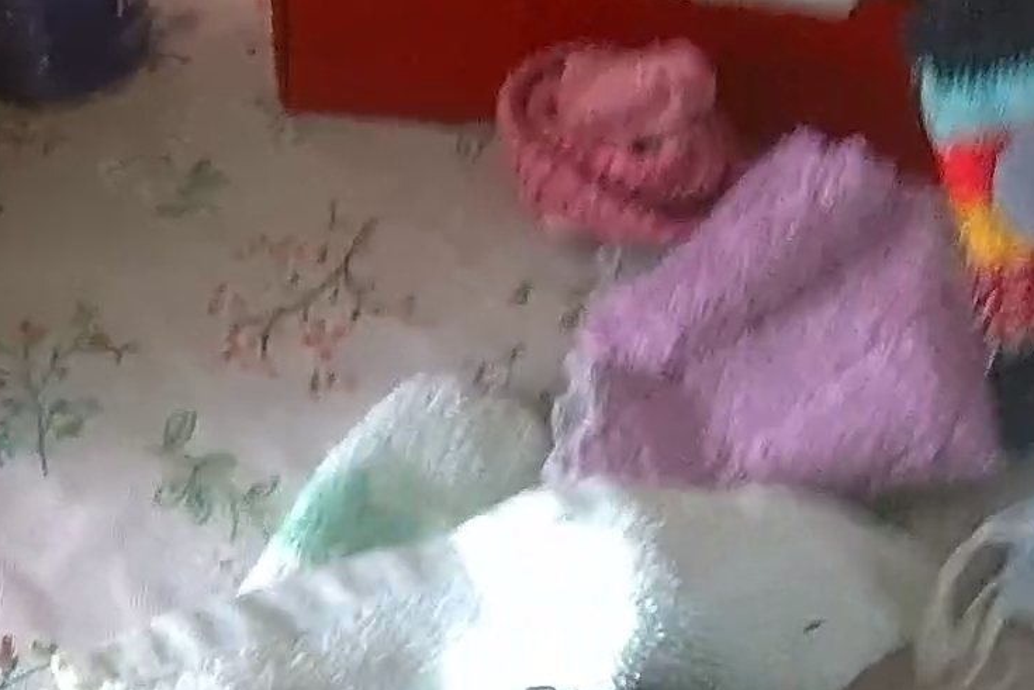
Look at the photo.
The horizontal direction the white towel near (545, 637) must move in the image to reach the purple cloth near (770, 327) is right.
For the rolled pink cloth near (615, 137) versus the white towel near (545, 637) in the camera frame, the vertical direction is up.
The way the rolled pink cloth near (615, 137) must go, vertically in the frame, to land at the purple cloth near (770, 327) is down.
